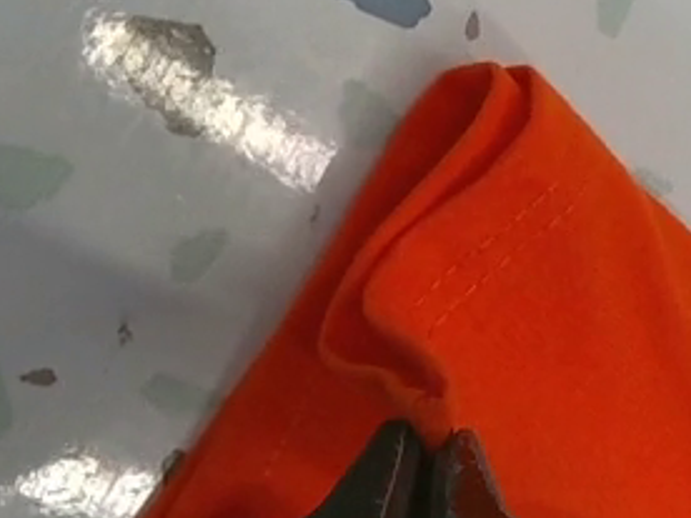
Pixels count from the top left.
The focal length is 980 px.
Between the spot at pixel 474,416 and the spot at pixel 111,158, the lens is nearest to the spot at pixel 111,158.
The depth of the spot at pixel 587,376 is 193 millimeters.
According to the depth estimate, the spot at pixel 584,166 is 181 millimeters from the camera.
